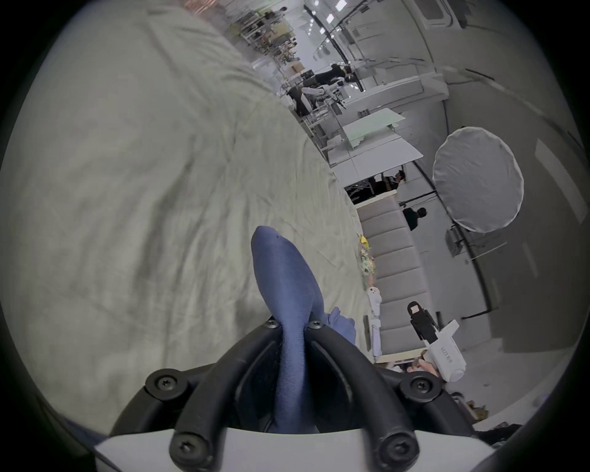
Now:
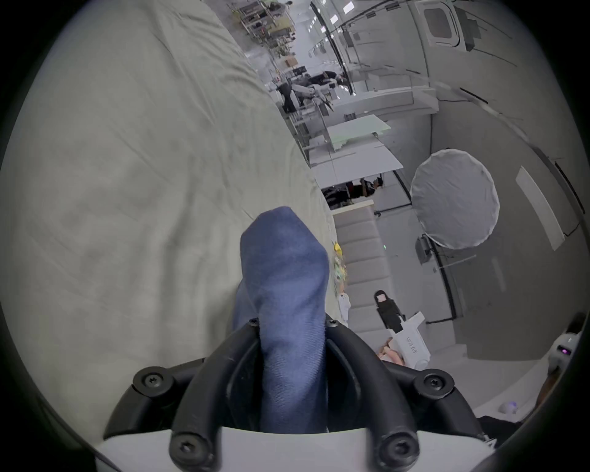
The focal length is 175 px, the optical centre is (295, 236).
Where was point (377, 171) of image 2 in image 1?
[398, 163]
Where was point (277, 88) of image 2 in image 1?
[287, 92]
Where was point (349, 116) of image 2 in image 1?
[362, 113]
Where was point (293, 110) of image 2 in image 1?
[306, 112]
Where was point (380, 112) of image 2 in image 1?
[393, 104]
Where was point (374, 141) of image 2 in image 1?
[390, 134]
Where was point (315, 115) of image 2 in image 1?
[329, 115]
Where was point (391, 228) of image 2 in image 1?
[419, 222]
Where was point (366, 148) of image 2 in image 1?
[384, 141]
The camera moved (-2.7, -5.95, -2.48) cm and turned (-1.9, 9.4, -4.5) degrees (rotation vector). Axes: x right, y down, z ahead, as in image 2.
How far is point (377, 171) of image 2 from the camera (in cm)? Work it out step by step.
In image 1: (398, 163)
Lens distortion: too large to triangulate
Estimated depth ≈ 270.5 cm
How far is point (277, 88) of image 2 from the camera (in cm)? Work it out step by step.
In image 1: (287, 92)
Lens distortion: too large to triangulate
Estimated depth ≈ 279.8 cm
